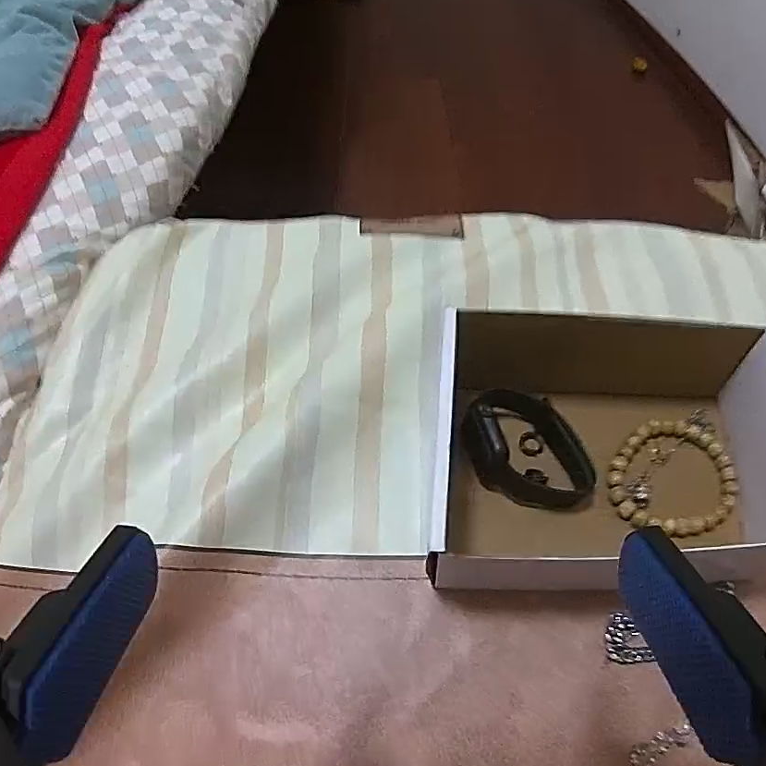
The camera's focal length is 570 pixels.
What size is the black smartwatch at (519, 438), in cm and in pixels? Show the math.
Actual size ≈ 7.2 cm
Opposite edges: (494, 389), (555, 509)
Apparent size = √((555 - 494)² + (509 - 389)²) = 135 px
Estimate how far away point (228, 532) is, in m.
0.27
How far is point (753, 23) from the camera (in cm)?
94.0
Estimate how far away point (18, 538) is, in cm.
27.5
